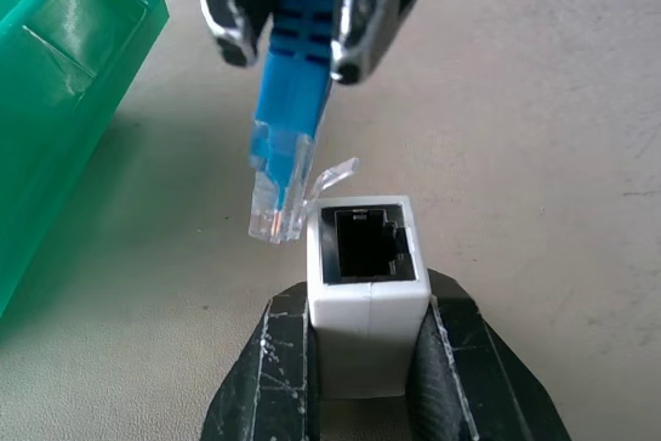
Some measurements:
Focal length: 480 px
To fit around the white coupler, the fingers should spread 1.7 cm.
The longest visible dimension of the white coupler is 3.5 cm.
